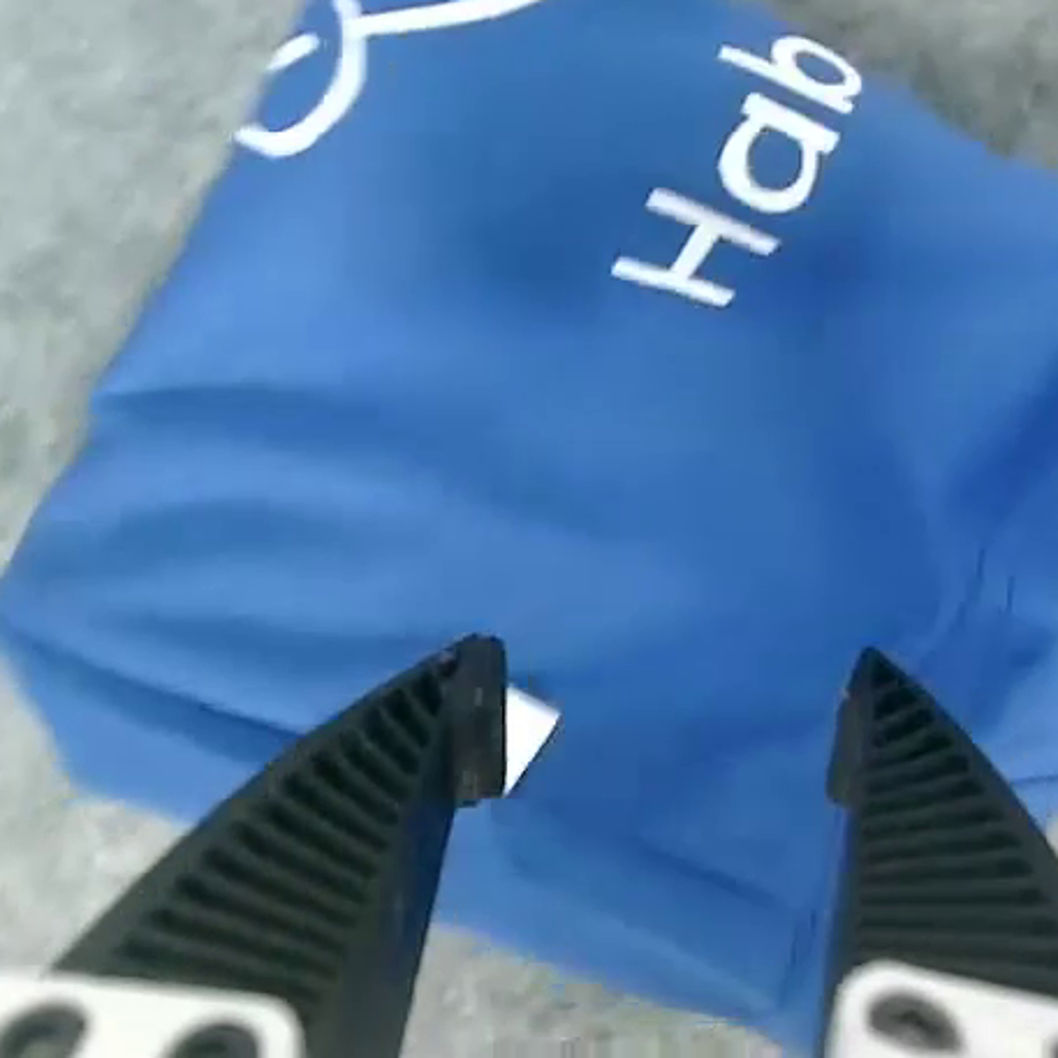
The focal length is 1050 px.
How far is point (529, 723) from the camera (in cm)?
17.8
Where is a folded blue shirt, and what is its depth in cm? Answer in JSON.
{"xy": [589, 408], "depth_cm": 17.0}
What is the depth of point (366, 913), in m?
0.090
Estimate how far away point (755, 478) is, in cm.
17.1
